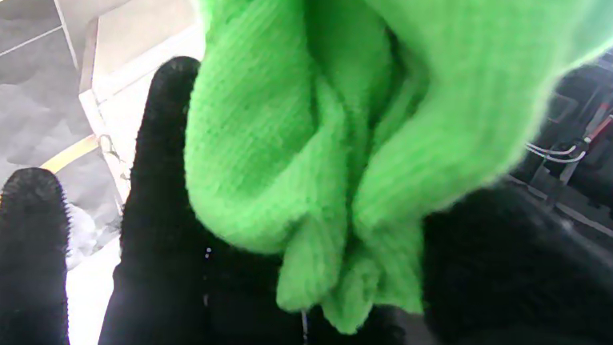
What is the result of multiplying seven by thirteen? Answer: The result is ninety-one.
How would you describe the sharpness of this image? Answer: The image is somewhat soft, with noticeable blur in several areas.
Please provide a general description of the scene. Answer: A bunched piece of bright green fabric hangs down from the top of the view, in front of dark, fuzzy-looking gripper fingers. Behind it, a pale box-like object and a grey surface are visible on the left, while dark equipment and some cables appear on the right.
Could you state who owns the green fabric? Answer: The photo cannot tell me that.
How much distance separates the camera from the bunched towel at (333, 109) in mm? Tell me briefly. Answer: Maybe 71 mm.
